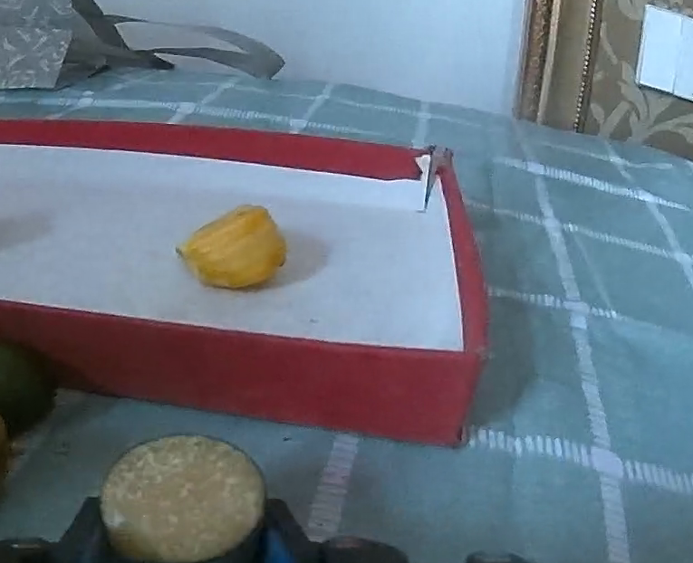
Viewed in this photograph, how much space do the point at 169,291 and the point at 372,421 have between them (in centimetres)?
10.9

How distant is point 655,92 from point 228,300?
0.615 metres

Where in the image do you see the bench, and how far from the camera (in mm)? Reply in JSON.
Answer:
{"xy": [660, 481], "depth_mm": 207}

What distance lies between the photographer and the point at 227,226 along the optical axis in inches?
10.64

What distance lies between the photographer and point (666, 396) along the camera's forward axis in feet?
0.836

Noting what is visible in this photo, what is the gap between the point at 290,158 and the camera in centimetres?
36.2

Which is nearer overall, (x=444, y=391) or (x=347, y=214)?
(x=444, y=391)

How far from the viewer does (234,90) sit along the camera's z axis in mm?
588

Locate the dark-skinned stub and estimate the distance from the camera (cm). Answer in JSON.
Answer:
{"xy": [185, 522], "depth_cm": 11.7}

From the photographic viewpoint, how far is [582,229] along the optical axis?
1.300ft

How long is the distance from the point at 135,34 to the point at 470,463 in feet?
1.864

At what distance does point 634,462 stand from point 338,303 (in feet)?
0.430

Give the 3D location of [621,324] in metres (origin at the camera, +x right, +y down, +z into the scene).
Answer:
(0.131, 0.017, 0.301)

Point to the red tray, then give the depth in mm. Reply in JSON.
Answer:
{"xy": [280, 368], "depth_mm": 193}

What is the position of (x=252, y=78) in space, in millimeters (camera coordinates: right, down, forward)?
(-86, -201, 643)

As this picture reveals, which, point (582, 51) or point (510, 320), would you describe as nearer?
point (510, 320)

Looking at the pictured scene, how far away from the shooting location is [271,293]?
273 mm

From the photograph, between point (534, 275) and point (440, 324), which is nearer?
point (440, 324)

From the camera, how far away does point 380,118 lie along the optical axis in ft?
1.830

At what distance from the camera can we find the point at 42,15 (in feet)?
1.696
